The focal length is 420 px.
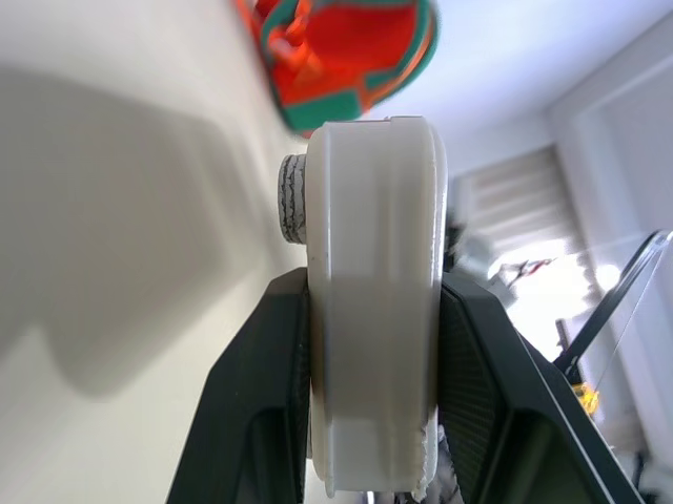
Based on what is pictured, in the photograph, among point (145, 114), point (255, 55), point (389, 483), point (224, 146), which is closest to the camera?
point (389, 483)

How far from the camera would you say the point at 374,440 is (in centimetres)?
8.5

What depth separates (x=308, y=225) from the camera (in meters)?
0.08

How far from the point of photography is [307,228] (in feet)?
0.27

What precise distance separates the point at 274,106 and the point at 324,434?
338 mm

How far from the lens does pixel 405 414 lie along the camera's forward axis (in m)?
0.08

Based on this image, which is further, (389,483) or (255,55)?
(255,55)

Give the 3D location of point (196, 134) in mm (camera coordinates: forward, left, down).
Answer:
(178, 60, -51)

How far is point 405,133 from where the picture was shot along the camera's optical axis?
79 millimetres

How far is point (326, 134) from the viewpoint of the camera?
3.17 inches

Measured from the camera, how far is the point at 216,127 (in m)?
0.20

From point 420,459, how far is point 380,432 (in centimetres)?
1.1

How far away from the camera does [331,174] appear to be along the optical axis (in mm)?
79

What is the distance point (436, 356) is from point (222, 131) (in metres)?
0.17

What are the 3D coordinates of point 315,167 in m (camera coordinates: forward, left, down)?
(0.080, 0.004, -0.017)

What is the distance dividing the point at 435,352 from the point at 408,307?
0.44 inches

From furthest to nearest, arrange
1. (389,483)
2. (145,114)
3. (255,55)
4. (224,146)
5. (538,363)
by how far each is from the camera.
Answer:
(255,55), (224,146), (145,114), (389,483), (538,363)

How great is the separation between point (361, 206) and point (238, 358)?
0.04 meters

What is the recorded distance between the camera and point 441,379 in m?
0.08

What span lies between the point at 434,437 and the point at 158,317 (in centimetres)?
7.9

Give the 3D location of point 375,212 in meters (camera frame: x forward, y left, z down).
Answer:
(0.078, -0.007, -0.008)

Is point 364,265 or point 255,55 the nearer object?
point 364,265
